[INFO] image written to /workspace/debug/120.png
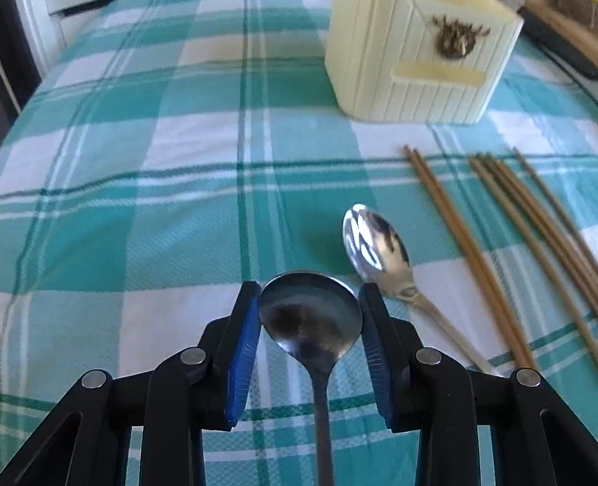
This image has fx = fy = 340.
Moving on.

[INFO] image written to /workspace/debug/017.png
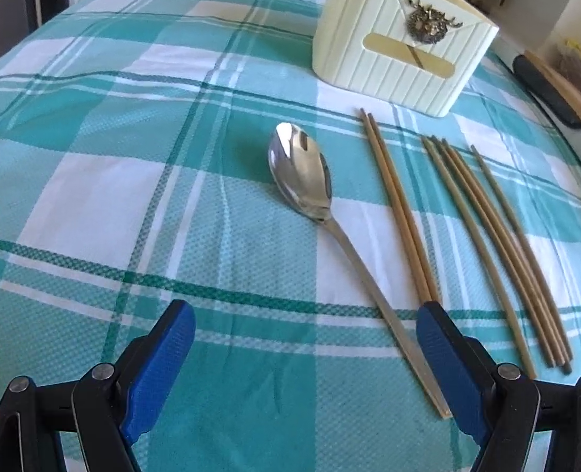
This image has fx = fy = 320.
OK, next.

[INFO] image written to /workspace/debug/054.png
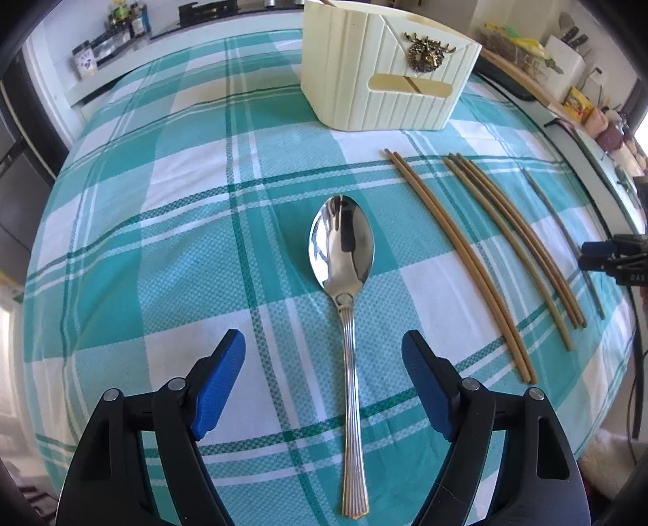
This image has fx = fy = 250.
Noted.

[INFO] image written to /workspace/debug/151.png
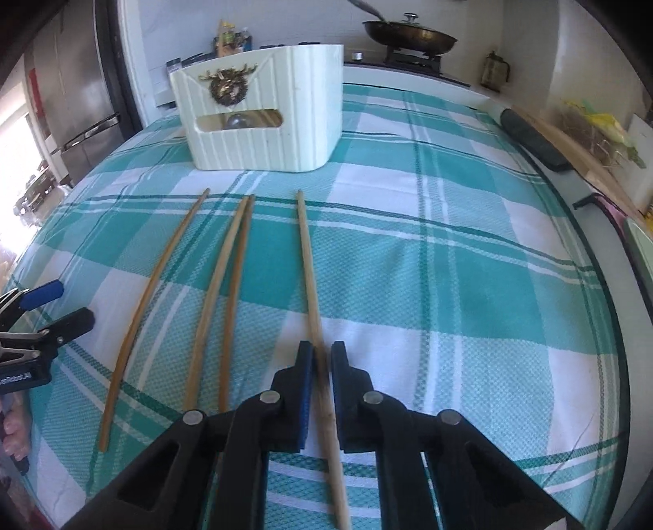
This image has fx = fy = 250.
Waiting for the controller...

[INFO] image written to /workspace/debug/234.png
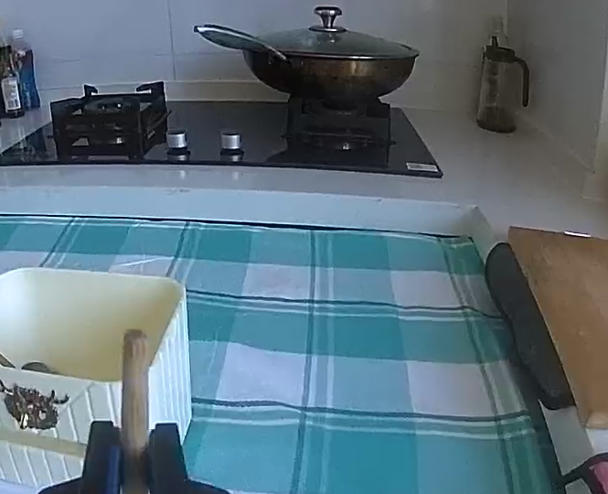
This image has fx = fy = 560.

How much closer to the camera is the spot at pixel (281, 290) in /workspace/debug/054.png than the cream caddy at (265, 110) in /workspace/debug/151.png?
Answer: 3 cm
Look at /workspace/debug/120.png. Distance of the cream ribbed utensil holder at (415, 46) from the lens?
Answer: 22 cm
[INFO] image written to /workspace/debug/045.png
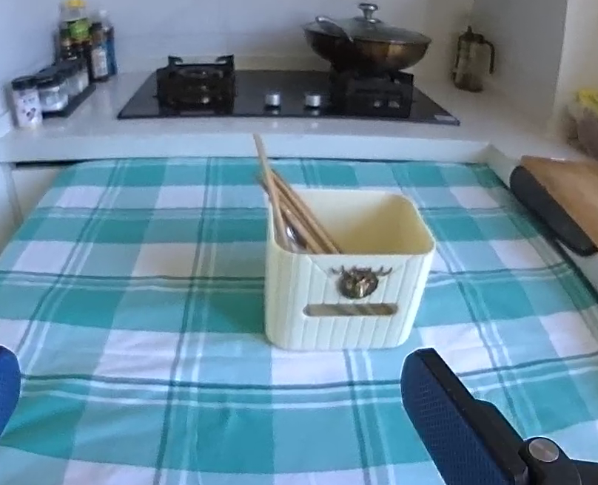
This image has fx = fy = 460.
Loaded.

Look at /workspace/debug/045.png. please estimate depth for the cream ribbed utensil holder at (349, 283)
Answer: 43 cm
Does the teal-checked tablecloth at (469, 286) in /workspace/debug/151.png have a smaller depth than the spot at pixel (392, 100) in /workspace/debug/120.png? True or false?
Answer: true
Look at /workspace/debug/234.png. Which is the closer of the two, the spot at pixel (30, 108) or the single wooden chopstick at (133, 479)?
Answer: the single wooden chopstick at (133, 479)
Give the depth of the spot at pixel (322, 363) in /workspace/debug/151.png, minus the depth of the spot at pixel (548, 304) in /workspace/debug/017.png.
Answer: -8 cm
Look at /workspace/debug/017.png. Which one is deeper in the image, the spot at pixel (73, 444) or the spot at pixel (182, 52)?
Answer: the spot at pixel (182, 52)
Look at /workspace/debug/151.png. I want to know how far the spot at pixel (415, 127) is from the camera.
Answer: 31 cm
